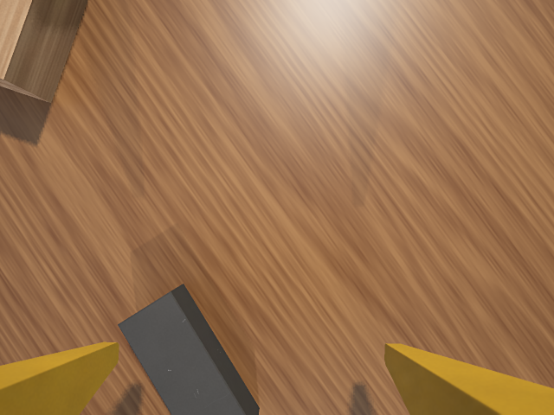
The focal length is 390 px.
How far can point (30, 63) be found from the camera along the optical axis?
6.93 inches

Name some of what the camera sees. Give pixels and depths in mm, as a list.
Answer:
- block [186,359]: 169 mm

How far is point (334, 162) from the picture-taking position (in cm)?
19.2

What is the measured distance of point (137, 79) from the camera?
19.7cm

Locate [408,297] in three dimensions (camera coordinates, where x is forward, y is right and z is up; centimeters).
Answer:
(18.9, 6.4, -4.4)

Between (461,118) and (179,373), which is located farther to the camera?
(461,118)

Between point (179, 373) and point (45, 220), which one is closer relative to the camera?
point (179, 373)

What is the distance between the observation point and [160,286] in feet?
0.63

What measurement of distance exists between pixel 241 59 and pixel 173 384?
158 mm

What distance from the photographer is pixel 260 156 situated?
0.19m

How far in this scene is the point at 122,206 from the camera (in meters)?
0.20

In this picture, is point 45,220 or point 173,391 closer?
point 173,391

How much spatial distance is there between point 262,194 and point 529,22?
158 millimetres

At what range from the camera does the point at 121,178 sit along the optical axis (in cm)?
19.5

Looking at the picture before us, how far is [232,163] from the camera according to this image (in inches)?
7.63

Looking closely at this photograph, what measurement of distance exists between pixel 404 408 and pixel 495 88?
164 mm

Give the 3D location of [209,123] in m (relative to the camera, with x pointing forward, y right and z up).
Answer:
(0.195, -0.034, 0.043)

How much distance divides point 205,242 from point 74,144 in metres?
0.08
